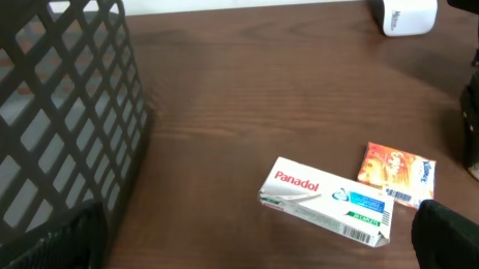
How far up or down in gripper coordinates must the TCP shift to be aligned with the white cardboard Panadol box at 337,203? down by 16.6 centimetres
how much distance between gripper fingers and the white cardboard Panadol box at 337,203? 25.7 centimetres
